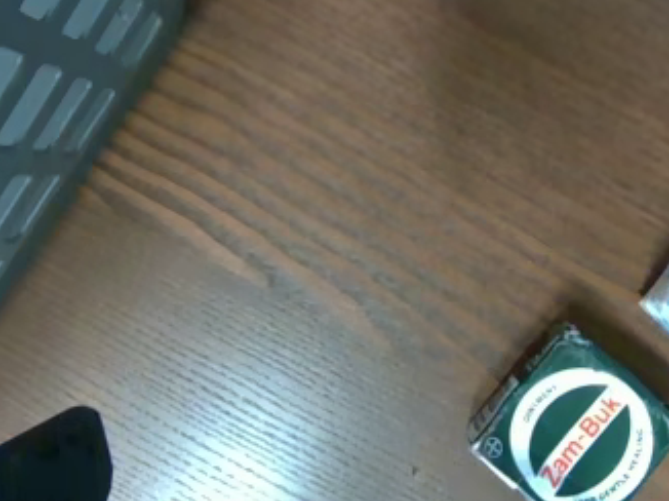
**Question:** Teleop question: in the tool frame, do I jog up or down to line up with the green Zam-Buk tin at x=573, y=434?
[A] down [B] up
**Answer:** A

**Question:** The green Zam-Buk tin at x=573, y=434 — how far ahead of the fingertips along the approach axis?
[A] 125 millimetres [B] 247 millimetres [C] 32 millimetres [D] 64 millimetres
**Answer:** A

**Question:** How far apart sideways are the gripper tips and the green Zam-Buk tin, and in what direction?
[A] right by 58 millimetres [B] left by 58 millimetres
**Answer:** A

